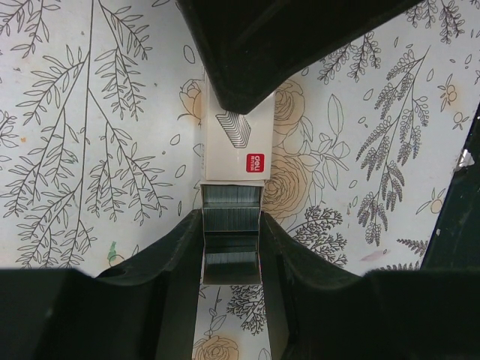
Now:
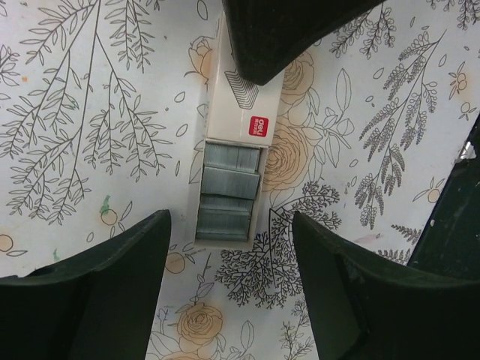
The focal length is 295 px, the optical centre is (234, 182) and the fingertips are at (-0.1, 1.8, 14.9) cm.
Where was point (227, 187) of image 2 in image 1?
[229, 224]
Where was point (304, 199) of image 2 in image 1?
[307, 224]
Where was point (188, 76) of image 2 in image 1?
[181, 118]
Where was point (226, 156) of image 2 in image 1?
[225, 195]
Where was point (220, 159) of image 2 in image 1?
[219, 199]
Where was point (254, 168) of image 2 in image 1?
[254, 203]
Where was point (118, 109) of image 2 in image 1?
[116, 158]
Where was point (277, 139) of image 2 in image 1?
[274, 169]
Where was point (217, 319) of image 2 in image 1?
[233, 350]
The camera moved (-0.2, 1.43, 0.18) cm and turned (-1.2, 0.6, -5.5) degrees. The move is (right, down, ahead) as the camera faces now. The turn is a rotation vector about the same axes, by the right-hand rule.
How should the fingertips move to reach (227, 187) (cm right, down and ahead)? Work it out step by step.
Same point in image 1: (229, 224)
Lens distortion: small
Without the rotation = (229, 224) rotated by (1.2, -0.6, 5.5) degrees = (222, 217)
Parallax in y = 217 - 187 = 30 px
Pixels from centre = 217 - 182 = 35 px
Depth = (focal length × move down - pixels from centre × move ahead) / parallax = (295 × 1.43 - 35 × 0.18) / 30 = (421.85 - 6.3) / 30 = 415.55 / 30 = 13.9 cm
Right of the camera = (x - centre x) × depth / focal length = (227 - 234) × 13.9 / 295 = -0.3 cm
Down from the camera = (y - centre y) × depth / focal length = (187 - 182) × 13.9 / 295 = 0.2 cm
Offset = (right, down, depth) - fingertips = (-0.3, 0.2, 13.9) - (-0.1, 1.8, 14.9) = (-0.2, -1.6, -1.0) cm
Between the fingers? maybe
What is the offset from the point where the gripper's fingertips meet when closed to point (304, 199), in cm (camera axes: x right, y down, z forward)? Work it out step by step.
Same point in image 1: (307, 224)
Lens distortion: small
Without the rotation = (307, 224) rotated by (1.2, -0.6, 5.5) degrees = (299, 224)
Parallax in y = 224 - 199 = 25 px
Pixels from centre = 224 - 182 = 42 px
Depth = (focal length × move down - pixels from centre × move ahead) / parallax = (295 × 1.43 - 42 × 0.18) / 25 = (421.85 - 7.56) / 25 = 414.29 / 25 = 16.6 cm
Right of the camera = (x - centre x) × depth / focal length = (304 - 234) × 16.6 / 295 = 3.9 cm
Down from the camera = (y - centre y) × depth / focal length = (199 - 182) × 16.6 / 295 = 1.0 cm
Offset = (right, down, depth) - fingertips = (3.9, 1.0, 16.6) - (-0.1, 1.8, 14.9) = (4.0, -0.8, 1.7) cm
Between the fingers? no
